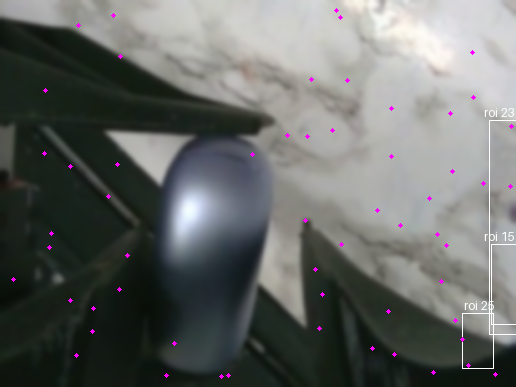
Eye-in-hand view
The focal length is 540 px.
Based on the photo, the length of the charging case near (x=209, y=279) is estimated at six centimetres.
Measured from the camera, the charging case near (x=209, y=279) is twelve centimetres away.
